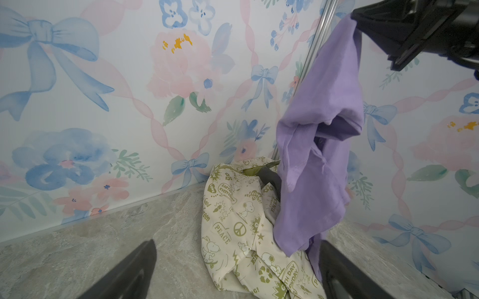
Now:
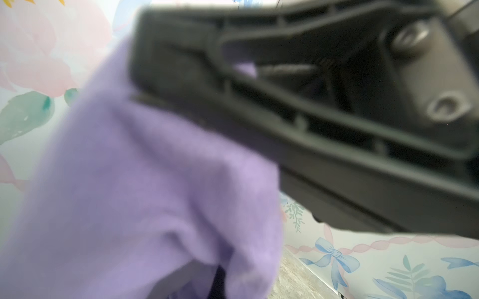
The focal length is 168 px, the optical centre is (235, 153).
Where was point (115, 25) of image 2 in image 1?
[212, 49]
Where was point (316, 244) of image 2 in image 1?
[390, 222]
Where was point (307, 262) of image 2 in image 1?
[381, 241]
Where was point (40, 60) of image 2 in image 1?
[181, 78]
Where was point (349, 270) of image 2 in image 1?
[437, 251]
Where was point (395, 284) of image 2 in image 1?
out of view
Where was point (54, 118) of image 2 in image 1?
[184, 110]
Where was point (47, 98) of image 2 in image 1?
[182, 98]
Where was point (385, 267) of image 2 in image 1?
out of view
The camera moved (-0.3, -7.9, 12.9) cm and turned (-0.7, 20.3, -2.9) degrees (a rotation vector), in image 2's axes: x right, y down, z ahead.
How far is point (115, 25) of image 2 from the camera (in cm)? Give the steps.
Same point in image 1: (212, 49)
Lens distortion: small, but non-square pixels can throw off triangulation
Estimated depth: about 28.3 cm
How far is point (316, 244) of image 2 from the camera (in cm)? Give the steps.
Same point in image 1: (390, 222)
Lens distortion: small, but non-square pixels can throw off triangulation
Estimated depth: about 64.1 cm
